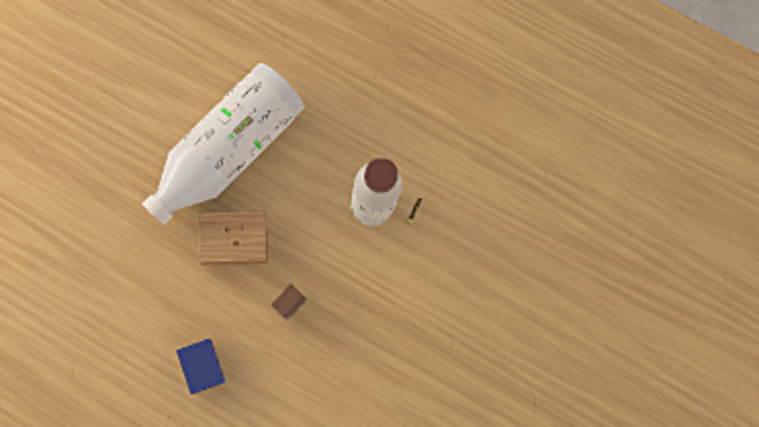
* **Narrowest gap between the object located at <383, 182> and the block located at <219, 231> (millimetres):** 89 millimeters
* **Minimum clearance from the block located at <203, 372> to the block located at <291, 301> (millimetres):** 69 millimeters
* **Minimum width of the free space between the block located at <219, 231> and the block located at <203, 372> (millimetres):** 76 millimeters
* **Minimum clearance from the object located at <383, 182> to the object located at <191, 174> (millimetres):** 95 millimeters
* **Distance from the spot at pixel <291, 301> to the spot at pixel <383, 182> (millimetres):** 169 millimeters
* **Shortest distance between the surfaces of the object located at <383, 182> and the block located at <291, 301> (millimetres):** 97 millimeters
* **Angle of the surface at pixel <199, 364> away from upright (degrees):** 90°
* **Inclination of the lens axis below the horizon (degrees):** 79°
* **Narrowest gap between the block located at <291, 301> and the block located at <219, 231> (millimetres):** 35 millimeters
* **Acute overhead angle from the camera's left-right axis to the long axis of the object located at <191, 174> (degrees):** 47°
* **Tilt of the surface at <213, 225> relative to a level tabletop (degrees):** 1°
